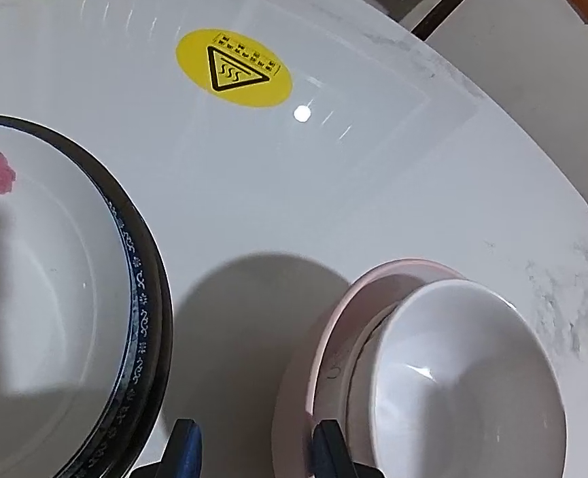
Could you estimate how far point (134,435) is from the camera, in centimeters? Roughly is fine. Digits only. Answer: 14
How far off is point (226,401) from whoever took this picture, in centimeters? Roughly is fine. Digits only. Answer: 19
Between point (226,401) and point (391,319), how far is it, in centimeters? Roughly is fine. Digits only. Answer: 10
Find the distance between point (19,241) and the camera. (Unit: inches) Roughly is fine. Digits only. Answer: 6
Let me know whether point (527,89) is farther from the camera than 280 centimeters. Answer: No.
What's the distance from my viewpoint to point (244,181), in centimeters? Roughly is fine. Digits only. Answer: 26
